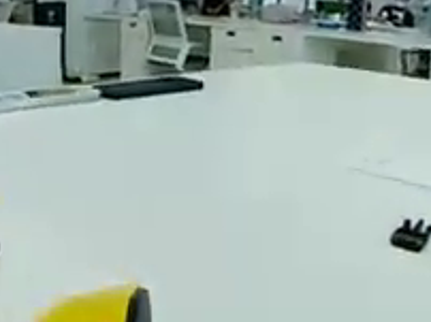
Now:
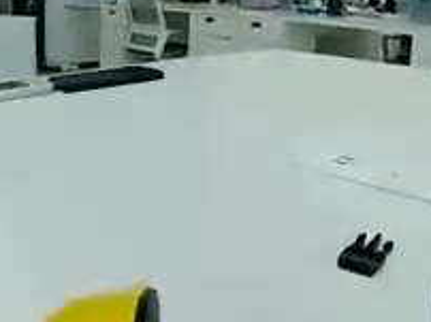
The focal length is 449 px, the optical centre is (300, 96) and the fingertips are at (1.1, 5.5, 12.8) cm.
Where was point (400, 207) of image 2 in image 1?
out of view
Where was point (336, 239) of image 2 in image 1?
[383, 227]
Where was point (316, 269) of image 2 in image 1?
[356, 258]
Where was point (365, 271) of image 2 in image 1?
[414, 248]
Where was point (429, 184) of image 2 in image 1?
out of view
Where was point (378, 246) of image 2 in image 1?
[422, 229]
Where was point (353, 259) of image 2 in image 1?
[404, 238]
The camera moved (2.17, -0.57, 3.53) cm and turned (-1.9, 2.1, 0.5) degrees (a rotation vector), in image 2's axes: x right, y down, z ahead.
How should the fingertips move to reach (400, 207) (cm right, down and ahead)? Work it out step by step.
Match in image 1: out of view, so can't triangulate
Estimated depth ~ 25.2 cm
Right of the camera ~ 5.8 cm
Down from the camera ~ 6.5 cm
From the fingertips = (right, down, depth) - fingertips = (5.8, 6.5, 25.2) - (1.1, 5.5, 12.8) = (4.7, 1.0, 12.4) cm
Is that point where the fingertips would close? no
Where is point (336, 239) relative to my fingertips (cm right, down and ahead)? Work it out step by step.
Match in image 1: (383, 227)
Lens distortion: too large to triangulate
Estimated depth ~ 21.3 cm
Right of the camera ~ 1.8 cm
Down from the camera ~ 7.1 cm
From the fingertips = (right, down, depth) - fingertips = (1.8, 7.1, 21.3) - (1.1, 5.5, 12.8) = (0.7, 1.6, 8.5) cm
Is that point where the fingertips would close? no
